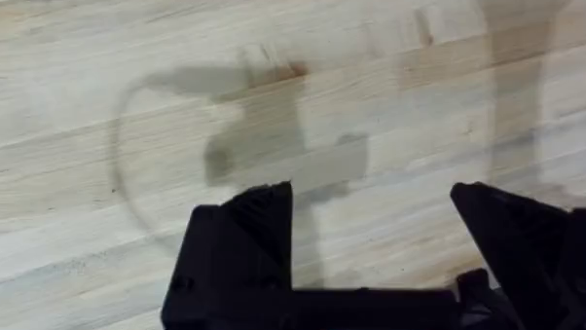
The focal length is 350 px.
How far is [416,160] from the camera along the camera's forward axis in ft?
1.524

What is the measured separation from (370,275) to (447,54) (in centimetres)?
30.4

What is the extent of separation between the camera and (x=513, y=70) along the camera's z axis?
472 millimetres

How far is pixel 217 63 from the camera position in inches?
15.77

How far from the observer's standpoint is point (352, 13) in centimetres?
42.0

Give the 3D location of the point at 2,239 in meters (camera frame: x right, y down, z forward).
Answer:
(-0.318, 0.082, 0.387)

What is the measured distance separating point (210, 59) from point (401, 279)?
0.378m

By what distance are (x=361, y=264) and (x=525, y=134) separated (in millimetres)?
288

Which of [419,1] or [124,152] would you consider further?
[419,1]

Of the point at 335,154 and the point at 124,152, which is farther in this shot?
the point at 335,154

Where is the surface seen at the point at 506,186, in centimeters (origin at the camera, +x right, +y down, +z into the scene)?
(29.8, 3.0, 49.5)

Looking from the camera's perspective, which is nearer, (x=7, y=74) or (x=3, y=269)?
(x=7, y=74)

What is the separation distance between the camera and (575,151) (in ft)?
1.672

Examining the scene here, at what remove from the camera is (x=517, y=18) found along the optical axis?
1.515 ft

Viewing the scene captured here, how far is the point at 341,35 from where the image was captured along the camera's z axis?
0.422m

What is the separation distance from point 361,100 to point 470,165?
0.590 ft

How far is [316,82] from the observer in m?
0.425

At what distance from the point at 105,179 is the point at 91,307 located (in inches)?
6.08

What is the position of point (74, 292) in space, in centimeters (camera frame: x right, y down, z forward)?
(-25.3, 14.8, 41.0)

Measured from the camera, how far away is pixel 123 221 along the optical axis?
408mm

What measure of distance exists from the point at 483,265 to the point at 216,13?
490 mm
